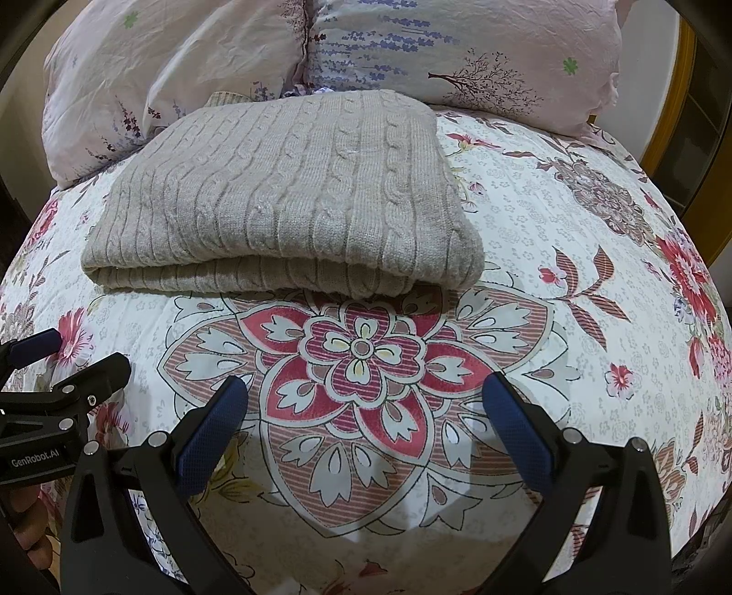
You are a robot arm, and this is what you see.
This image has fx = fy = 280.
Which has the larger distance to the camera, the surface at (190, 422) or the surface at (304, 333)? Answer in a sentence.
That would be the surface at (304, 333).
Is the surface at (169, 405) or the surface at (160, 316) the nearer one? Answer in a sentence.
That's the surface at (169, 405).
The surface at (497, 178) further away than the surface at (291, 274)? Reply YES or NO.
YES
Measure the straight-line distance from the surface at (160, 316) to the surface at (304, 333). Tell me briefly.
Approximately 8.0 cm.
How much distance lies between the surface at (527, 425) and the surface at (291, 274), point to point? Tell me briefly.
10.1 cm
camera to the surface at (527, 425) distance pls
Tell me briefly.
Close to 6.9 cm.
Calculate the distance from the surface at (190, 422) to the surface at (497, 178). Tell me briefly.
Straight line: 22.2 cm.
